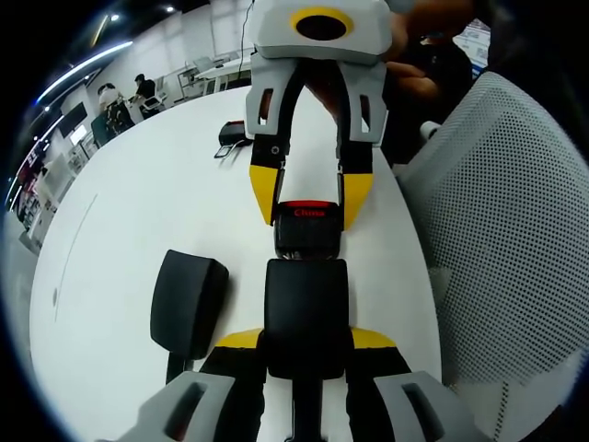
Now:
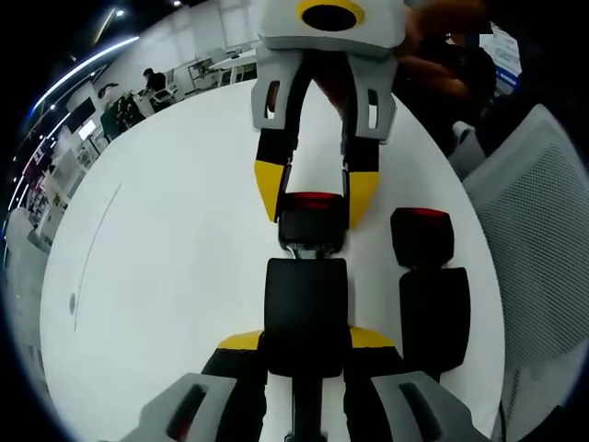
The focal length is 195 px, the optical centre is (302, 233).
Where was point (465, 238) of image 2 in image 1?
[384, 236]
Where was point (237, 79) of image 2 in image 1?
[221, 88]
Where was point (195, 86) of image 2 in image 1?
[184, 93]
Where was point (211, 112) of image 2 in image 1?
[176, 125]
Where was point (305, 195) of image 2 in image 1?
moved
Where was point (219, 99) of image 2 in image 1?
[187, 112]
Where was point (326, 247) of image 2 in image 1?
moved
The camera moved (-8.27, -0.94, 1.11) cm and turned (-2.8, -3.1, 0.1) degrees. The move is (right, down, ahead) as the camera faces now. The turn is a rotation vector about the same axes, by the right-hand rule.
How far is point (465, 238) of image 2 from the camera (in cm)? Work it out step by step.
In image 1: (384, 236)
Lens distortion: too large to triangulate
Depth ≈ 14.6 cm
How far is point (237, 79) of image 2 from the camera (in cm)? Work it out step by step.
In image 1: (221, 88)
Lens distortion: too large to triangulate
Depth ≈ 118.4 cm
